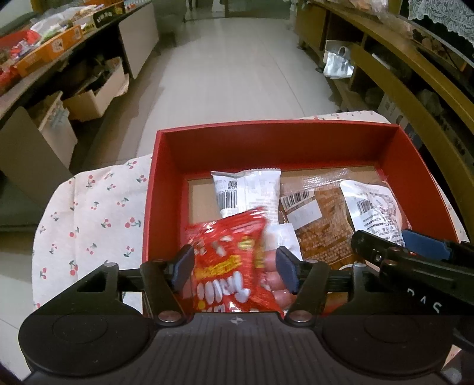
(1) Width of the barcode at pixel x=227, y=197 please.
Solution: Roughly 0.018 m
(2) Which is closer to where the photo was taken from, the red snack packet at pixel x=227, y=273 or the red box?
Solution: The red snack packet
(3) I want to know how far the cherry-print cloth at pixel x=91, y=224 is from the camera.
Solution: Roughly 0.214 m
